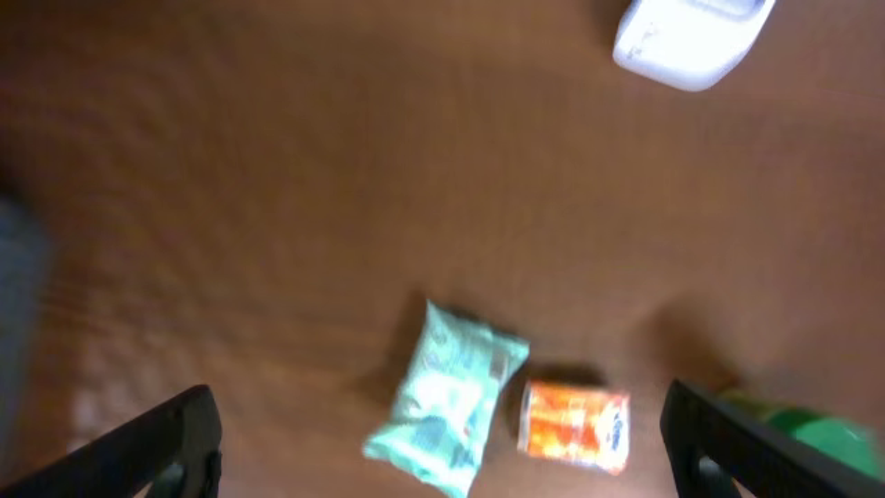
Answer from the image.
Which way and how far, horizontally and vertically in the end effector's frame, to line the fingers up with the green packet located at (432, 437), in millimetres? Shift 8 mm to the left and 193 mm down.
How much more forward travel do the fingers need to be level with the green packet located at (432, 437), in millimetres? I'd say 160 mm.
